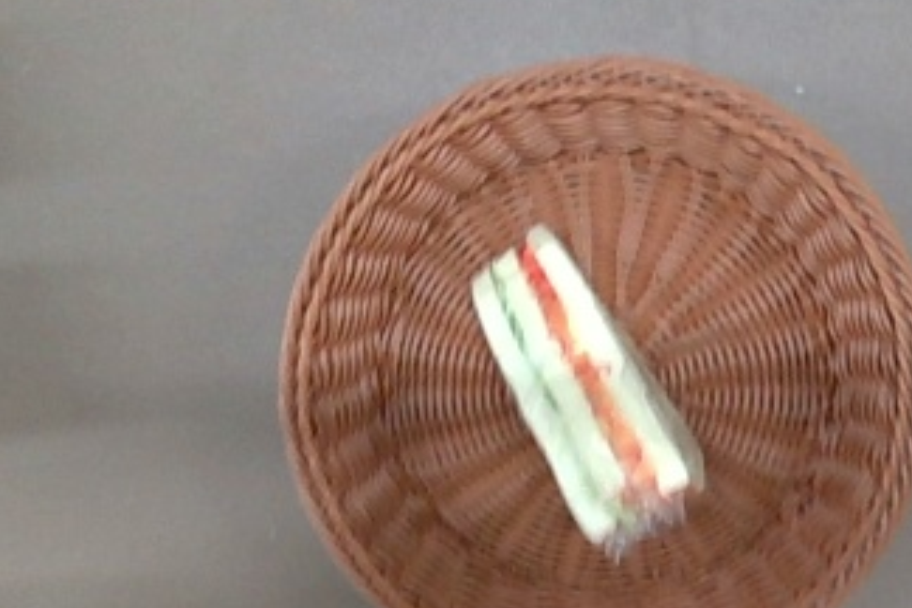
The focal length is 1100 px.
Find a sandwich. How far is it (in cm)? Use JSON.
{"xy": [581, 389], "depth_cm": 44.7}
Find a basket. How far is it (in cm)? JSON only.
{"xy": [834, 268], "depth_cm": 50.3}
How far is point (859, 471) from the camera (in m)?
0.51
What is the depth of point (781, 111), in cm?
46.1
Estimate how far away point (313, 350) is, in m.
0.49
